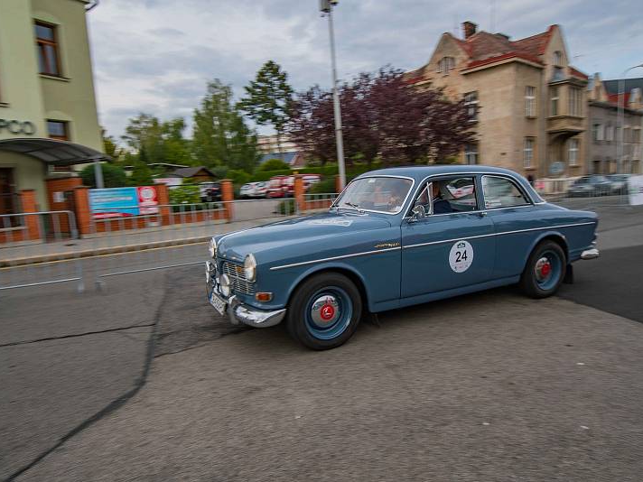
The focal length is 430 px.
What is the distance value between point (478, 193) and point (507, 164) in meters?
28.2

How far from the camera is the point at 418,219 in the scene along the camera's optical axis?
473 cm

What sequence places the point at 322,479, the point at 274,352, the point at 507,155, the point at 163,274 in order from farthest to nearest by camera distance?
the point at 507,155 → the point at 163,274 → the point at 274,352 → the point at 322,479

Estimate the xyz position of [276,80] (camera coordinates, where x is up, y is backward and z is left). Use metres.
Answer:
(19.97, -54.15, 5.56)

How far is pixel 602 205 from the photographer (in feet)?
63.2

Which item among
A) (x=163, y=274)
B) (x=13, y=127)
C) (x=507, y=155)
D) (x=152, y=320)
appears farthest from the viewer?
(x=507, y=155)

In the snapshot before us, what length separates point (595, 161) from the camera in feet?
127

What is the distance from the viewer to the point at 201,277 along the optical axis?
26.3 feet

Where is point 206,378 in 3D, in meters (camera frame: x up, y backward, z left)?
(-1.22, -3.86, 1.02)

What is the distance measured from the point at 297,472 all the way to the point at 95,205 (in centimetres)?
1439

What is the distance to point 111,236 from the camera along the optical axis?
44.5ft

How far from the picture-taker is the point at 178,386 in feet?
12.3

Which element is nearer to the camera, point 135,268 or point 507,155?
point 135,268

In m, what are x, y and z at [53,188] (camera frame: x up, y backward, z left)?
(1.97, -16.29, 9.95)

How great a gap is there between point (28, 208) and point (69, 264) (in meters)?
5.14

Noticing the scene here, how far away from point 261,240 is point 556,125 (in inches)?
1370

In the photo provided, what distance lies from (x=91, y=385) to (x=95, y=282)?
466 centimetres

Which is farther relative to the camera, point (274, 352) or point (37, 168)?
point (37, 168)

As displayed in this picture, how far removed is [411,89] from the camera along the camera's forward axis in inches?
870

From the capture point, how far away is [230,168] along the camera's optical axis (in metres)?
48.7

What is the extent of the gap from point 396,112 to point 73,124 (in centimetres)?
1422

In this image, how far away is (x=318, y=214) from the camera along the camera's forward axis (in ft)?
17.9
